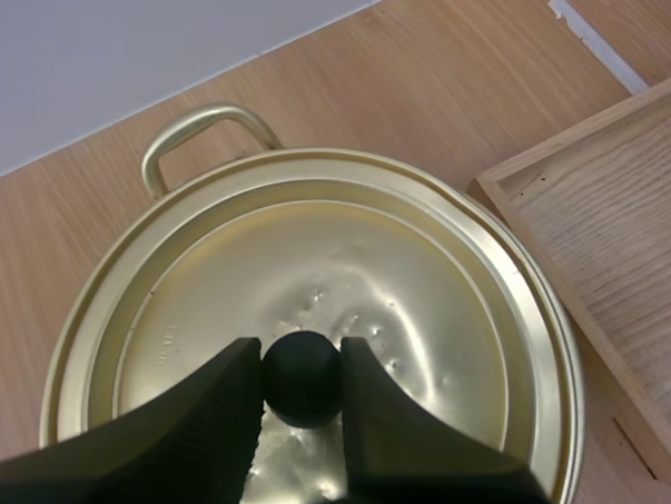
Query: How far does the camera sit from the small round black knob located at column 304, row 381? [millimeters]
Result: approximately 121 millimeters
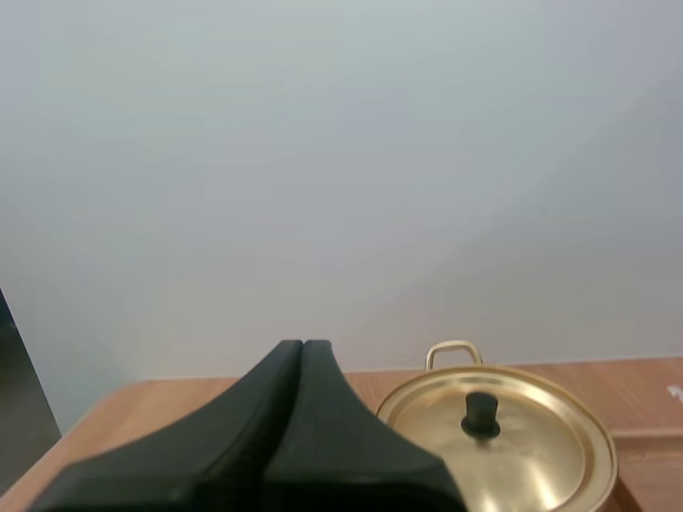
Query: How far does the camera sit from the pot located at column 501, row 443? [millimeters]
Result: approximately 286 millimeters
